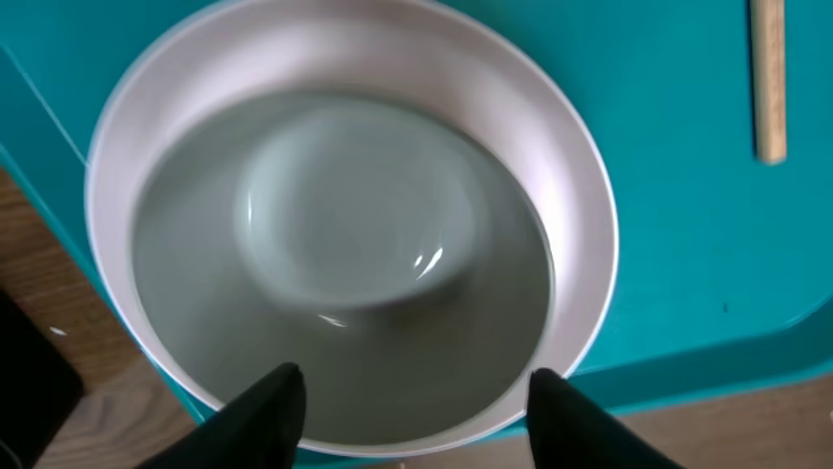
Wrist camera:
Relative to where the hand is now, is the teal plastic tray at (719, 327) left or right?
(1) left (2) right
2
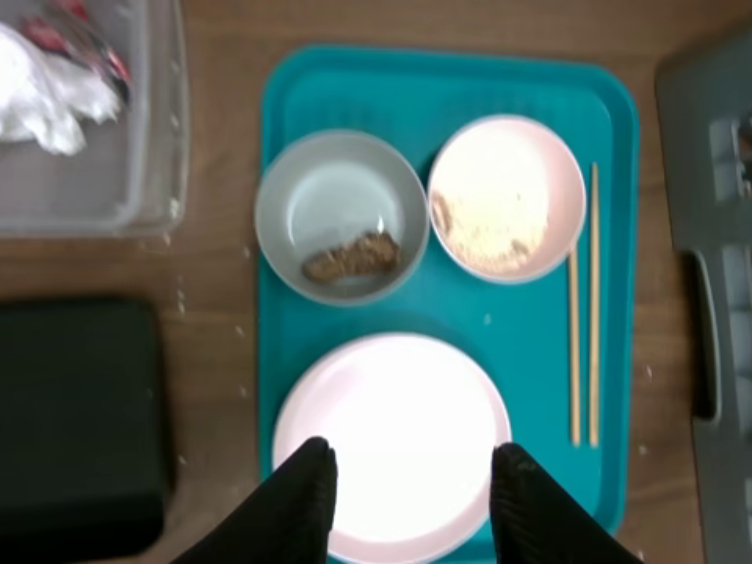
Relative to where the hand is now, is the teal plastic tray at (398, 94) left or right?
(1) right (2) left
2
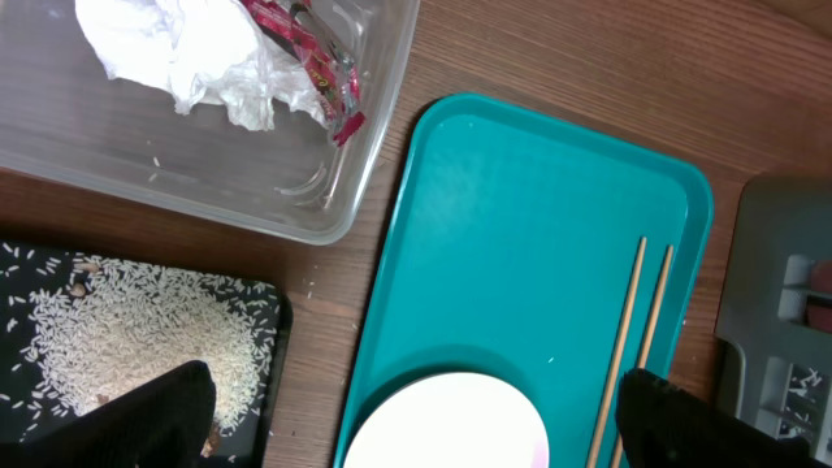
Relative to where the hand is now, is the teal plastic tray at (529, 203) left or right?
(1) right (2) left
1
